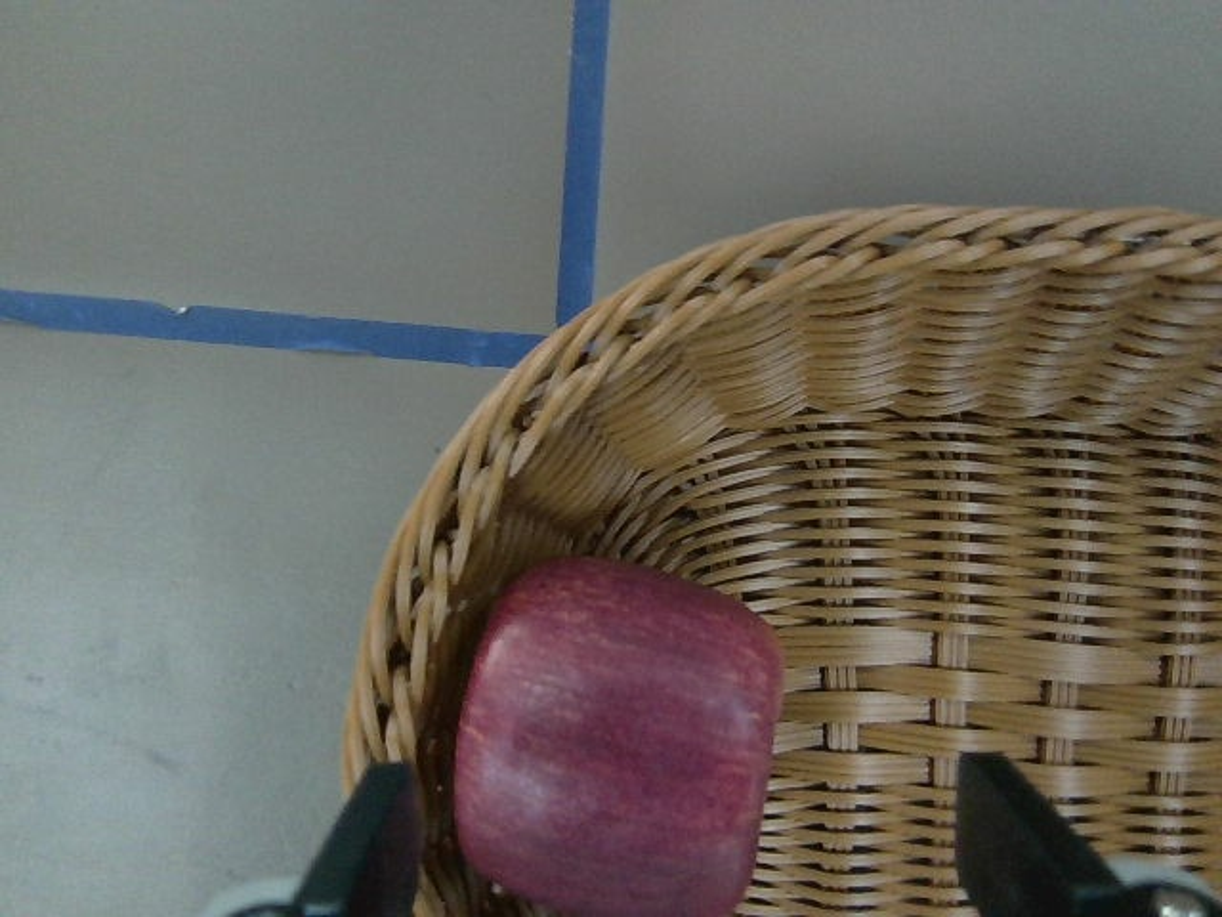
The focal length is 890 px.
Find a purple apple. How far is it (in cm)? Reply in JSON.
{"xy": [621, 705], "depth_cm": 17.7}
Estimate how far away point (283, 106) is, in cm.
26.0
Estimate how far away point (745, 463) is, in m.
0.237
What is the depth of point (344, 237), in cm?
26.4
